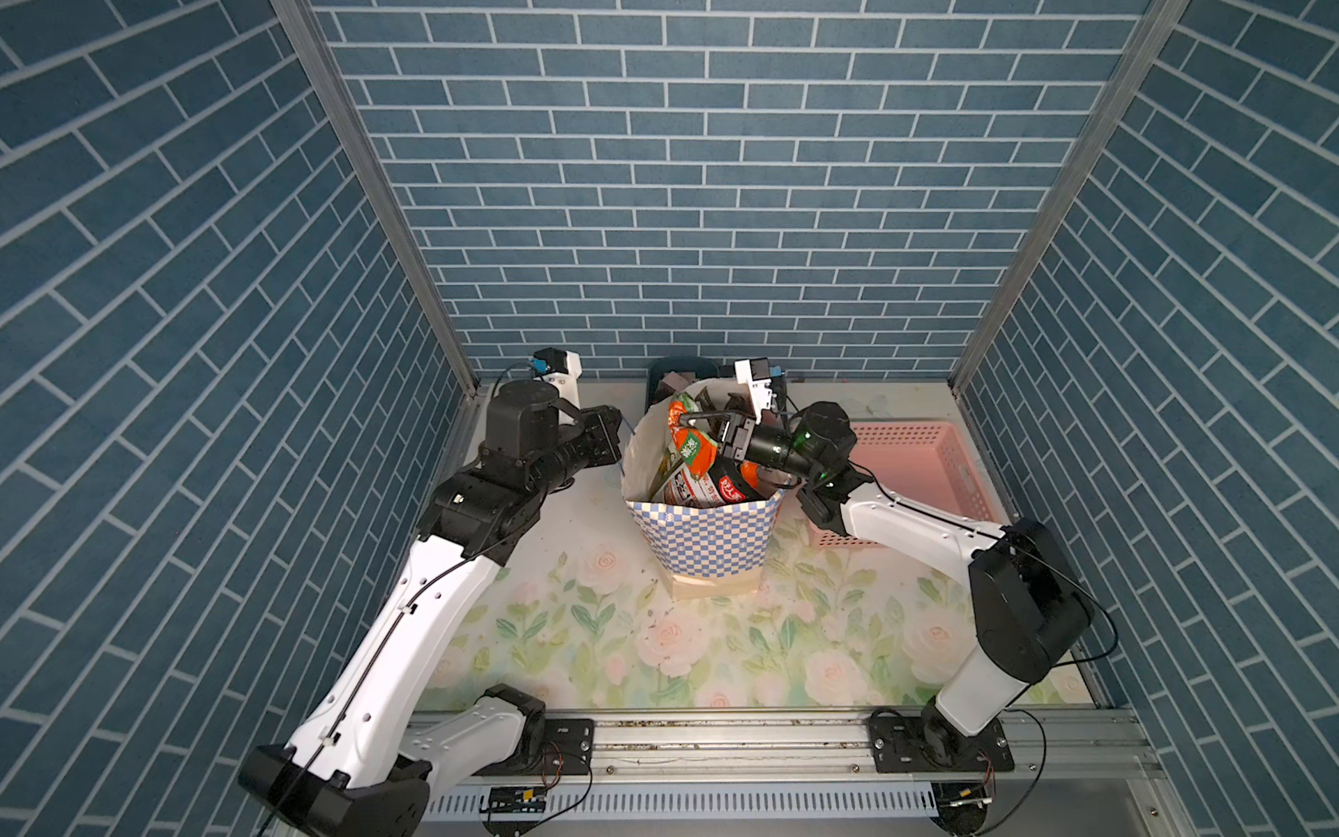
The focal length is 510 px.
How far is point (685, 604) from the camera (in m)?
0.892
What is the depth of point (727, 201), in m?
0.940
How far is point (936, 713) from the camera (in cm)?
66.0
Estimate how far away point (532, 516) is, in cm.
49.5
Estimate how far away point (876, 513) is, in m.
0.600
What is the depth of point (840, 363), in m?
1.243
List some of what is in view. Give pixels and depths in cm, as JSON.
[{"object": "teal plastic bin", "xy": [680, 363], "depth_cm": 120.9}, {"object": "aluminium base rail", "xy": [646, 751], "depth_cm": 76.1}]
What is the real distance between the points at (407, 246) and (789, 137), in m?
0.726
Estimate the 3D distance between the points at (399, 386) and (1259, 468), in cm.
130.1
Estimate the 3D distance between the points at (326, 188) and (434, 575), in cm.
71.5
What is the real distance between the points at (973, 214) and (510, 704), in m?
1.103
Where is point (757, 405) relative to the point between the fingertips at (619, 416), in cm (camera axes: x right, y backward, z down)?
18.7, -0.8, -1.4
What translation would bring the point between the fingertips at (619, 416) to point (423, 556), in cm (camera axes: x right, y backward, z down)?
-12.9, 25.6, 12.5
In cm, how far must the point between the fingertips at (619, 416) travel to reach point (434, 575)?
32.1
